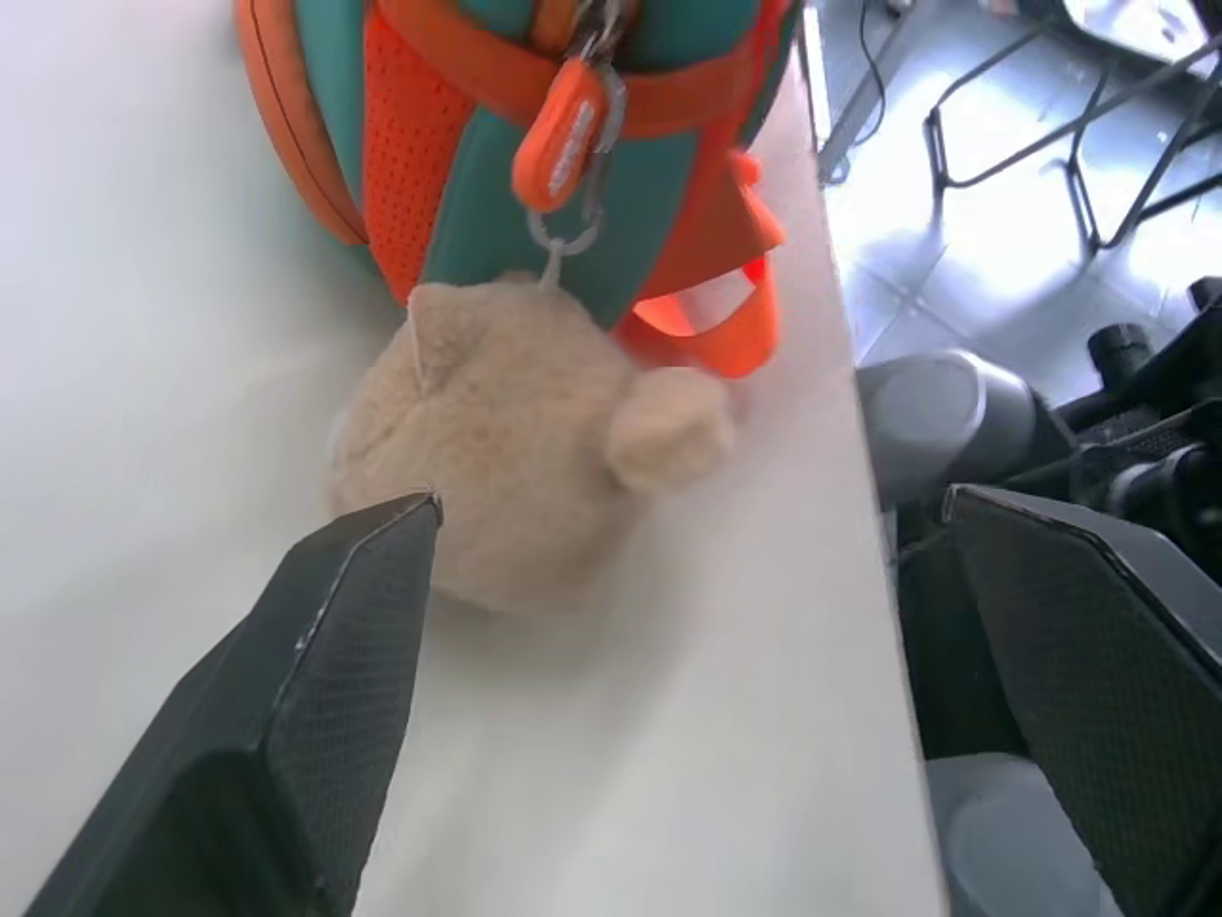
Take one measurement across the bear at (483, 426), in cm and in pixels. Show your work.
Real size ≈ 6.6 cm
Edge pixels: (376, 360), (634, 520)
Size in the image = √((634 - 376)² + (520 - 360)²) = 304 px
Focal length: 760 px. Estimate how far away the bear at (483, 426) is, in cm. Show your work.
Depth = focal length · real size / size in the image = 760 · 6.6 / 304 = 16.5 cm
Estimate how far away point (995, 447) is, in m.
0.443
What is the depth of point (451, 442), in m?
0.154
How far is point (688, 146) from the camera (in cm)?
15.3
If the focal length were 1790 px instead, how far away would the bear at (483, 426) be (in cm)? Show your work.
Depth = focal length · real size / size in the image = 1790 · 6.6 / 304 = 38.9 cm
